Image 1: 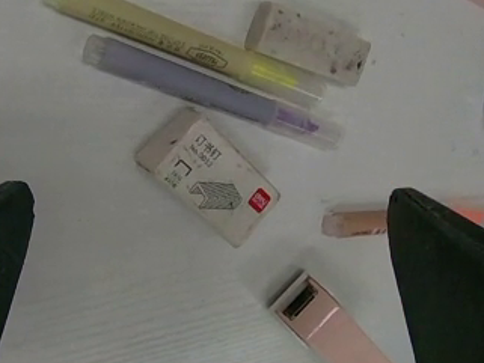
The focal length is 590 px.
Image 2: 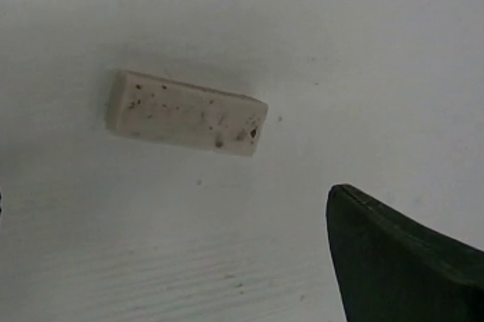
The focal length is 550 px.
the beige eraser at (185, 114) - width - 2.1 centimetres
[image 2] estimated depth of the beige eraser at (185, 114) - 18.0 centimetres
